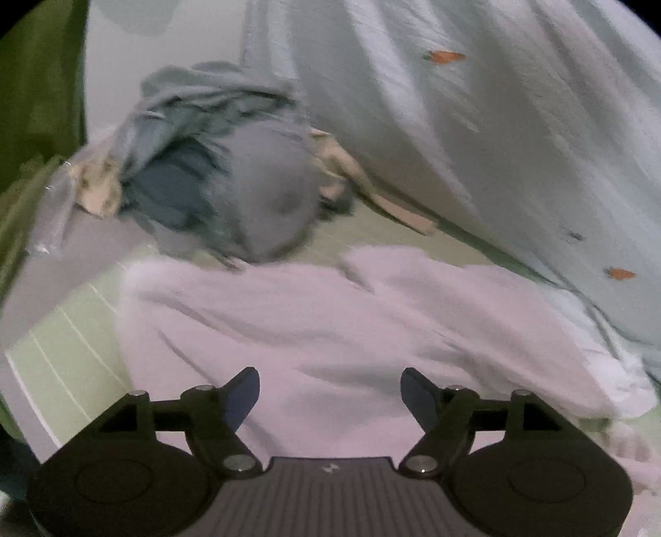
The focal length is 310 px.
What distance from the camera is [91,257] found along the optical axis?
299 mm

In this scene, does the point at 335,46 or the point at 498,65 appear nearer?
the point at 498,65

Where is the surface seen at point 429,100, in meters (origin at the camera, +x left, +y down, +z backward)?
(-0.154, -0.309, -0.391)

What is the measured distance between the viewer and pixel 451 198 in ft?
1.56

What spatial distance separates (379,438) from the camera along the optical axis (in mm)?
246

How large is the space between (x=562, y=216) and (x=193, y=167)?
54.0cm

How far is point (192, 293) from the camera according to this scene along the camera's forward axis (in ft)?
0.99

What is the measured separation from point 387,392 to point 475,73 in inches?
17.72

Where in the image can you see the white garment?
[330, 322]

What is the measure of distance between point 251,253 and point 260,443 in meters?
0.21

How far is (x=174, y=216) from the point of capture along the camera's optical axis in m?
0.34

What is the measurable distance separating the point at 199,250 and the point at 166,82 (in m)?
0.24

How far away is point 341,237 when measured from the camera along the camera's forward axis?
1.459 ft

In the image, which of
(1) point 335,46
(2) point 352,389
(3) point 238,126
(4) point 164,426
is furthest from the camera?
(1) point 335,46

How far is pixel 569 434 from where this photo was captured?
61 mm

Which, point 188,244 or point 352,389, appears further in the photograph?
point 188,244

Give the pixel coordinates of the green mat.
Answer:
(62,363)

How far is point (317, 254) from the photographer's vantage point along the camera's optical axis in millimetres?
402

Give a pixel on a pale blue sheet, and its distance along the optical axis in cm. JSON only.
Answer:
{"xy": [495, 144], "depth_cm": 37.6}

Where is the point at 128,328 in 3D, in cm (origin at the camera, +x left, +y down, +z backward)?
(19.7, 2.9, -25.2)
